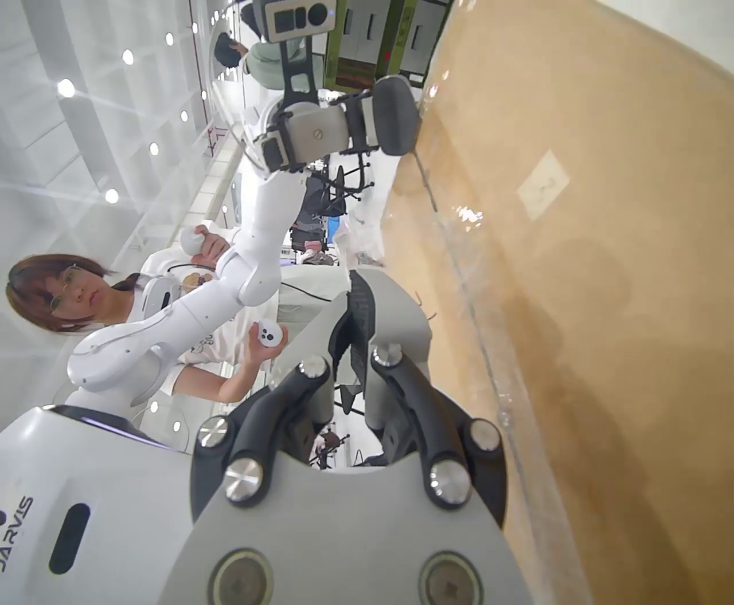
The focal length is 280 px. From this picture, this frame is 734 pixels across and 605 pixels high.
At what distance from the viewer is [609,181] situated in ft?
0.26

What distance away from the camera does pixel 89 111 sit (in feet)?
11.27

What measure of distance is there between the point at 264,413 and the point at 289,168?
0.22 metres

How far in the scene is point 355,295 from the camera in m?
0.11

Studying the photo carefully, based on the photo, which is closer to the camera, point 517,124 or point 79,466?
point 517,124

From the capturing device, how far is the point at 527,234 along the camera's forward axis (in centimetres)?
11.3

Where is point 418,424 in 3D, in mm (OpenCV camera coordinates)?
(15, 34, 67)

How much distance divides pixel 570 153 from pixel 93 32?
5.88 m

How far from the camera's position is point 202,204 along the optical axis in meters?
5.66

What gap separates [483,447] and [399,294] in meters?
0.06

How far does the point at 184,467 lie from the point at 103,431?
119 mm

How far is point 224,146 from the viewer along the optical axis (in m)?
6.08

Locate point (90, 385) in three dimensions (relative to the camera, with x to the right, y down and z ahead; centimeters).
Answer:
(-40.9, 14.9, 39.2)

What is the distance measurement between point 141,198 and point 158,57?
8.093 feet

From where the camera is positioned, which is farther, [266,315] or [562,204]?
[266,315]

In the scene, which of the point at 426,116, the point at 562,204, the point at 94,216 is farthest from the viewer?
the point at 94,216

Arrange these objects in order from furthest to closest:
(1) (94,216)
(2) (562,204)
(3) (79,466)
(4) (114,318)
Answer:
1. (1) (94,216)
2. (4) (114,318)
3. (3) (79,466)
4. (2) (562,204)

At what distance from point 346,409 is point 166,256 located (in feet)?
5.43

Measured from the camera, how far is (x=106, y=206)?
13.078 ft

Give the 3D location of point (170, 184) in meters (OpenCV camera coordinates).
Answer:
(-3.649, -2.048, 5.184)

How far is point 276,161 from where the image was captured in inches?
7.98

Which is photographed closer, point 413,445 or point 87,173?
point 413,445

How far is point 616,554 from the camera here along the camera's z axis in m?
0.07
